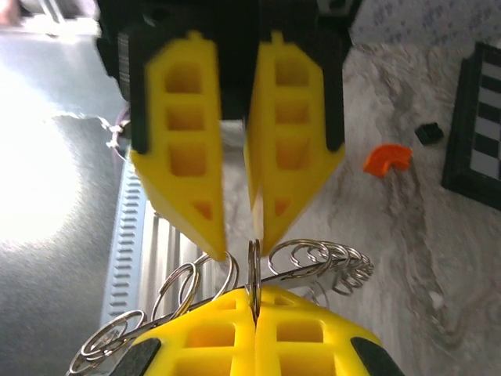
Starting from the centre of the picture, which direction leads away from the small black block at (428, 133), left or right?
left
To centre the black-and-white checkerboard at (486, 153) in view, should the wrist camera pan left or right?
right
